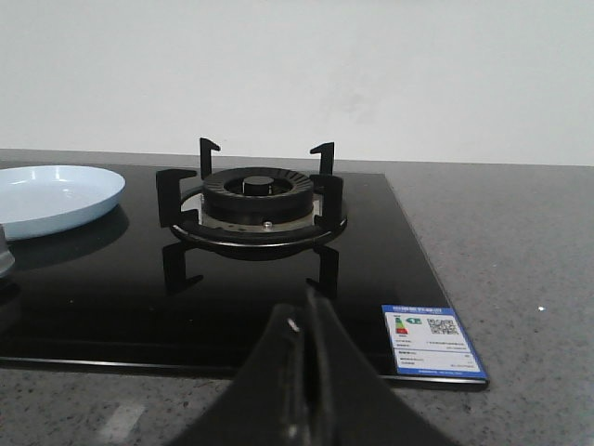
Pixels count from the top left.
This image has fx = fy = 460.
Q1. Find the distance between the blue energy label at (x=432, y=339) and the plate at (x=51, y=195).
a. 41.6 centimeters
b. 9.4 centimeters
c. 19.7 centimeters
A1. a

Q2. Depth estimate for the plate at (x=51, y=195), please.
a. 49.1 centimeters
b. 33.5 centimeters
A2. a

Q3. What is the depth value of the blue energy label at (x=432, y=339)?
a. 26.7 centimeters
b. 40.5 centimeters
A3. a

